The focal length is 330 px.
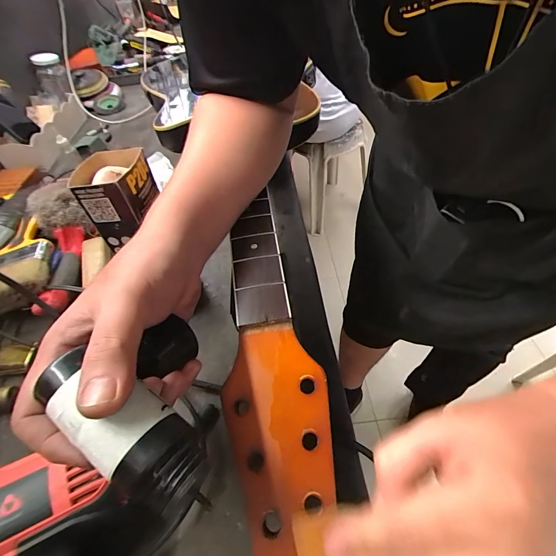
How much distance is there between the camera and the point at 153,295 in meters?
0.199

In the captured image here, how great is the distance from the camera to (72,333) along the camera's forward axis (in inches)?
7.65

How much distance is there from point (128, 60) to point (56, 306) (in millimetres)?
1039

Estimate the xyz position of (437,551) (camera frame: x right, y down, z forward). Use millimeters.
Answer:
(72, 123, 147)

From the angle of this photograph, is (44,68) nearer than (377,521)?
No

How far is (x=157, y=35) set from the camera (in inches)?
46.56

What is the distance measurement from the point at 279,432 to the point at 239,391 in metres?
0.039

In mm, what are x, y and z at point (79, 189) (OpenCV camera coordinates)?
(-166, -74, 274)

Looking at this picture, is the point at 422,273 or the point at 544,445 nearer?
the point at 544,445

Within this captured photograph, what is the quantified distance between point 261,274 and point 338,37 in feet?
0.617

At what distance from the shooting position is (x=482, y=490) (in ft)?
0.490

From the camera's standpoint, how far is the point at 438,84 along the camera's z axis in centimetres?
20.2

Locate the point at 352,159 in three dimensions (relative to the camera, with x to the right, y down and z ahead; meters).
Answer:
(0.388, -0.621, 1.710)

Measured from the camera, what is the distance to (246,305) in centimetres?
26.7

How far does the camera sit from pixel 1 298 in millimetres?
394

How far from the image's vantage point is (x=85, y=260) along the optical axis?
1.503ft

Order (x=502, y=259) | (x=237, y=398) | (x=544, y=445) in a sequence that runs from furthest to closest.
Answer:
(x=502, y=259), (x=237, y=398), (x=544, y=445)

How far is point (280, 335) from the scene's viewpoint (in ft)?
0.828

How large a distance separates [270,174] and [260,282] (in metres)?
0.147

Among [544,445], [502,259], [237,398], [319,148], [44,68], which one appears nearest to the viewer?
[544,445]

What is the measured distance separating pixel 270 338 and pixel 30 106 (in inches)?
32.21

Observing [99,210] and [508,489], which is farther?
[99,210]

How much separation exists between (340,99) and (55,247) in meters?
1.078
